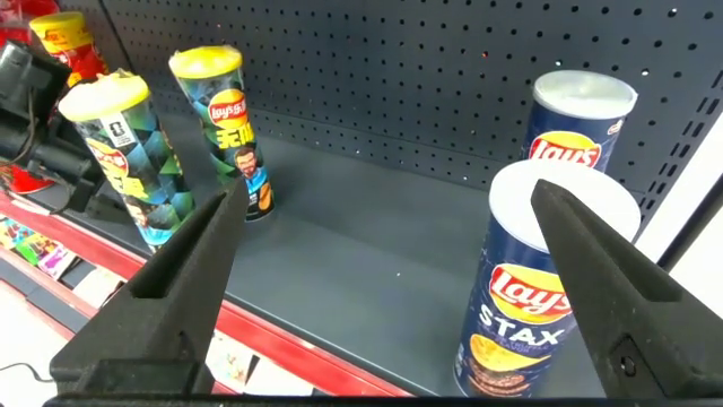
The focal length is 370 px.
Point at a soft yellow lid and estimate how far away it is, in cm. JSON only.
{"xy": [201, 62], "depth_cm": 34.8}
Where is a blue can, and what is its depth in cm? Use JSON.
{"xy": [583, 105], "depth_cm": 26.0}
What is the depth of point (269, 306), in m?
0.382
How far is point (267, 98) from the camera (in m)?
0.600
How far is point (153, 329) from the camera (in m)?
0.068
